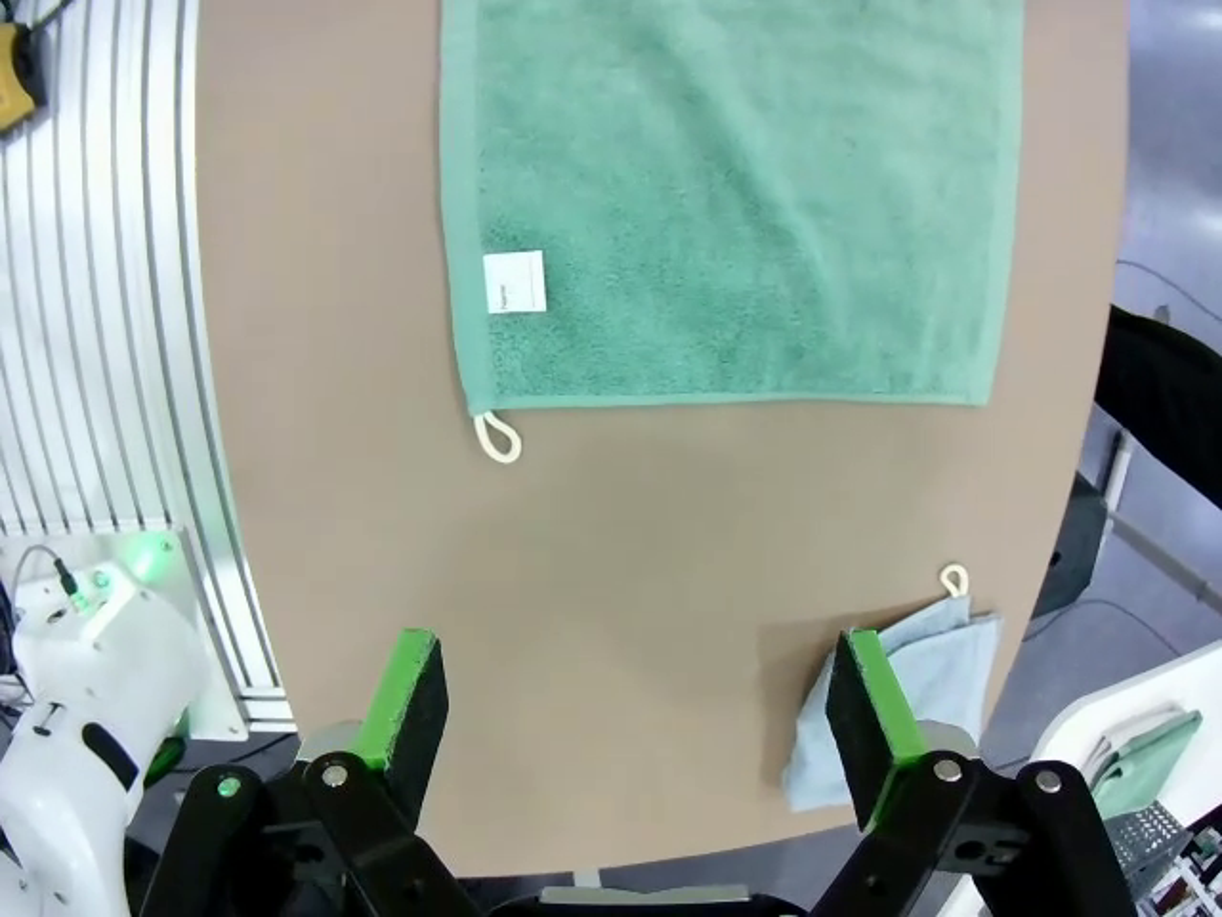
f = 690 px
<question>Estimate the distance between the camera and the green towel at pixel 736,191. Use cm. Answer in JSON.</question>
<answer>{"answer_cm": 34.3}</answer>
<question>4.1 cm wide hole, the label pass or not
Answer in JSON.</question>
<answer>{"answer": true}</answer>
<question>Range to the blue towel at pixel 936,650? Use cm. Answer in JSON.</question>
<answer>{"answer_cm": 48.8}</answer>
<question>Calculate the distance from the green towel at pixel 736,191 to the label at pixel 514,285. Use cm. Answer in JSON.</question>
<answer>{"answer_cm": 12.7}</answer>
